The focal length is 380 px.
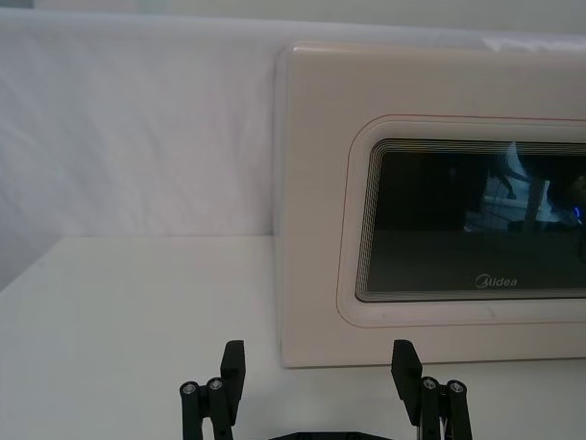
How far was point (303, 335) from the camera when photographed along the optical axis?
0.292 metres

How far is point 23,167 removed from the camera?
50.6cm

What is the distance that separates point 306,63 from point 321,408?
236mm

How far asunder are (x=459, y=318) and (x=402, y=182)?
0.411 ft

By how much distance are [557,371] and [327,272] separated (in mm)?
223

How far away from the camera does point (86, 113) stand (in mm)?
487

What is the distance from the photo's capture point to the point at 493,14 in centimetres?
60.4

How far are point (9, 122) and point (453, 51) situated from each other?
1.717 ft

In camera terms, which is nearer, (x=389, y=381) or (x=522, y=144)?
(x=522, y=144)

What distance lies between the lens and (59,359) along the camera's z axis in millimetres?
321

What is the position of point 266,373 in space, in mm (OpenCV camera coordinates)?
(-22, 126, 312)

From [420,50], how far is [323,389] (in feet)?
0.814

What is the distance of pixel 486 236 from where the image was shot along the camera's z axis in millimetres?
276

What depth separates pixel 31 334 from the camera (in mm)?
350

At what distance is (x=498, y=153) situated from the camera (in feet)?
0.814

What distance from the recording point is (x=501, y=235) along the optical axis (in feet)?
0.906

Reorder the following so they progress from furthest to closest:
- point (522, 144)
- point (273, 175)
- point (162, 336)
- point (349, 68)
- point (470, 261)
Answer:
point (273, 175)
point (162, 336)
point (470, 261)
point (522, 144)
point (349, 68)

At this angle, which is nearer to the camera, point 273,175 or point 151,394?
point 151,394

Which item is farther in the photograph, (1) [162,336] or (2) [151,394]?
(1) [162,336]

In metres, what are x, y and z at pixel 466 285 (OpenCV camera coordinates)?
(0.133, 0.051, 0.290)

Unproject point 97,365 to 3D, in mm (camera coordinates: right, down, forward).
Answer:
(-163, 121, 316)

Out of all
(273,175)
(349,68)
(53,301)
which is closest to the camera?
(349,68)

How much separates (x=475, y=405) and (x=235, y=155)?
15.67 inches
